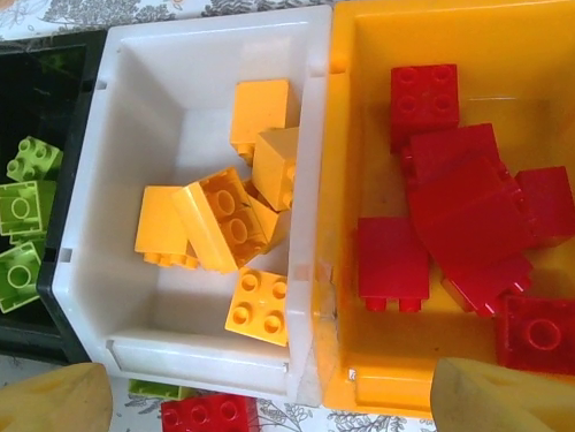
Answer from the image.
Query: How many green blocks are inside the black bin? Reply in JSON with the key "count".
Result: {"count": 3}
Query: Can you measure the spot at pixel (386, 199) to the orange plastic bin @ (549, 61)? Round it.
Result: About 0.10 metres
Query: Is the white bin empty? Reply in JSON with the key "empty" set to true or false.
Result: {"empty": false}
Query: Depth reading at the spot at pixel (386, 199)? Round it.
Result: About 0.25 metres
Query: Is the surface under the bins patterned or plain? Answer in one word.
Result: Patterned
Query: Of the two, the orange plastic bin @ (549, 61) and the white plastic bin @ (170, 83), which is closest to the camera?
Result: The orange plastic bin
